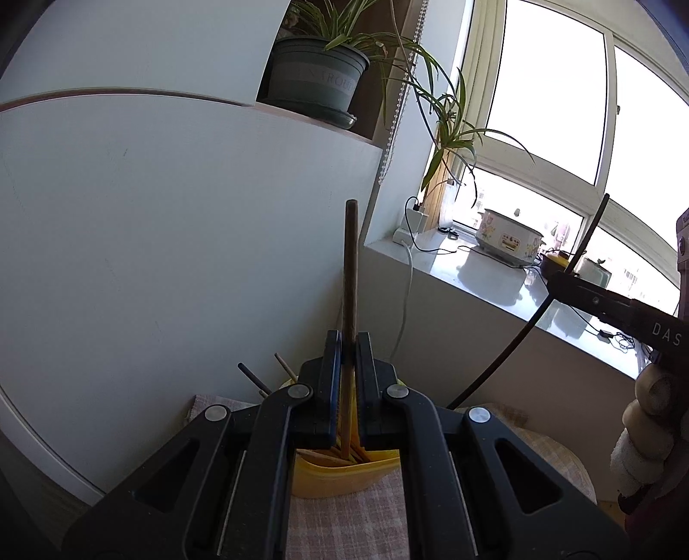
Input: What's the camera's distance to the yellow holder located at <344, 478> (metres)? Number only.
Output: 0.179
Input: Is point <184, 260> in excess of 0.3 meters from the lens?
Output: no
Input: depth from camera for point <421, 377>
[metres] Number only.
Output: 0.532
